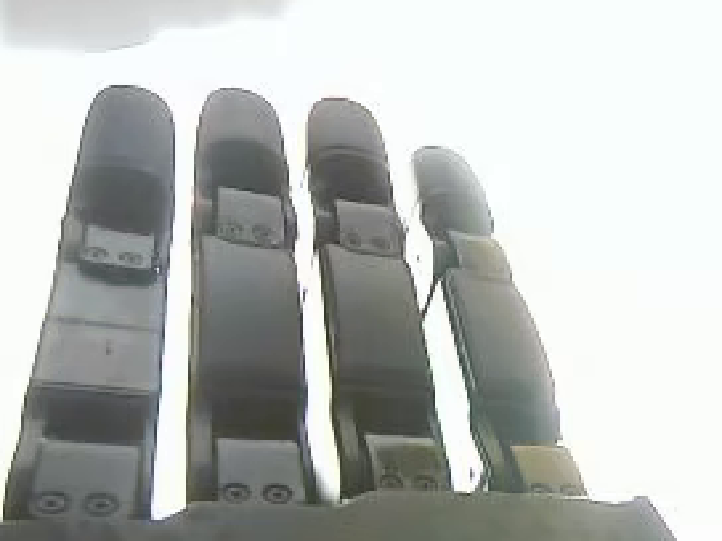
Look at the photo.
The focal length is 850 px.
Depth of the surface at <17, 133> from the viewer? Maybe 15.3 inches.
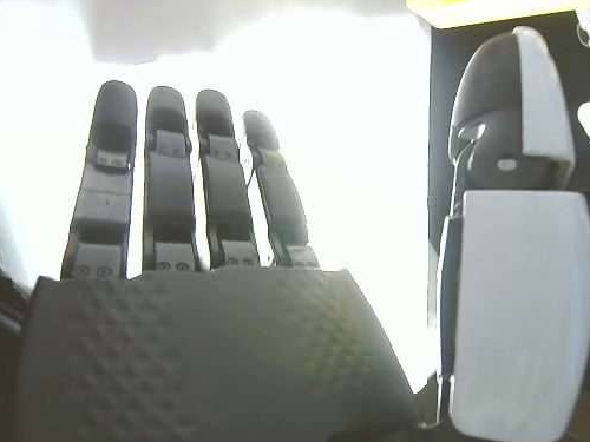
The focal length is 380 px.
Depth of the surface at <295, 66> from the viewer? Maybe 17.2 inches.
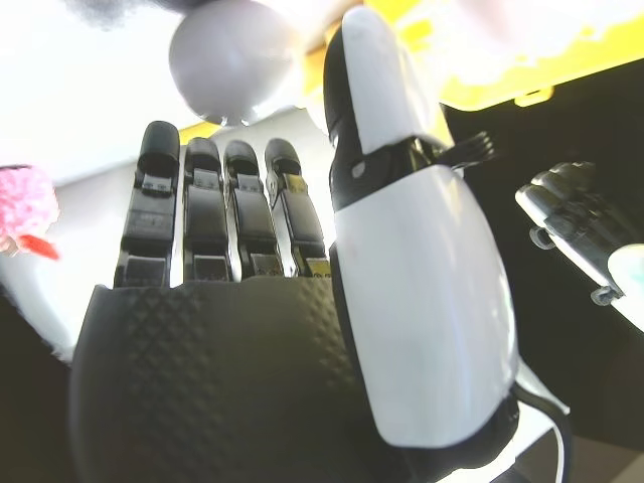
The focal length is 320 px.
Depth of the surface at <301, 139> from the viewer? Maybe 16.6 inches.
